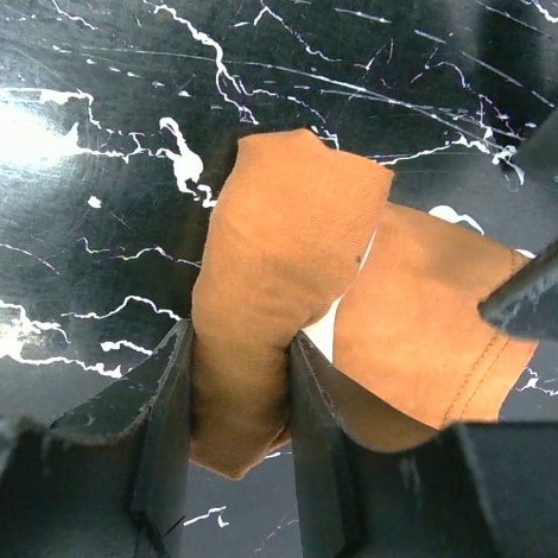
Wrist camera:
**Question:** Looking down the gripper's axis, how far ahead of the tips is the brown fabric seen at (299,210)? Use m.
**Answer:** Approx. 0.011 m.

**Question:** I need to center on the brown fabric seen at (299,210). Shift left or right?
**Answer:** My answer: right.

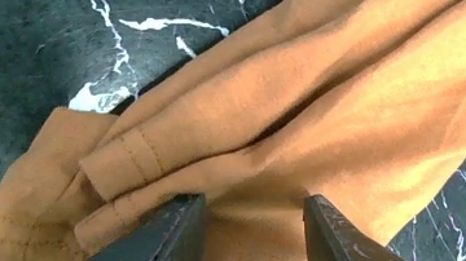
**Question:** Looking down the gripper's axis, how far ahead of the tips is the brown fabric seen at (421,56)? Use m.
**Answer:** Approx. 0.034 m.

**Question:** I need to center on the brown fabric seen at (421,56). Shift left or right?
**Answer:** My answer: right.

